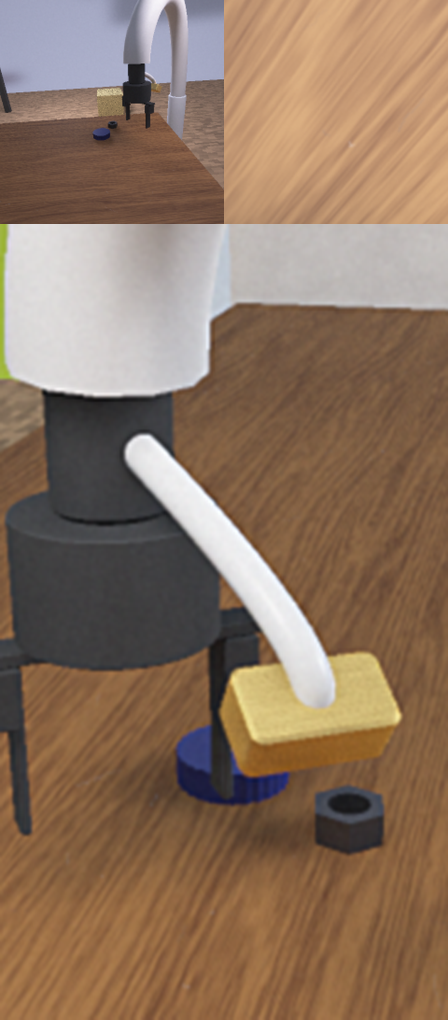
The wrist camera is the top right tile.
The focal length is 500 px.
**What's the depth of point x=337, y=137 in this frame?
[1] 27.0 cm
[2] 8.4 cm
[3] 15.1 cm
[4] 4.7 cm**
3

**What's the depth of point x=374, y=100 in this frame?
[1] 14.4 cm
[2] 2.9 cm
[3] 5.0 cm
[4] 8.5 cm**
1

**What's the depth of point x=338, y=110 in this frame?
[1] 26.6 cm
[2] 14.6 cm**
2

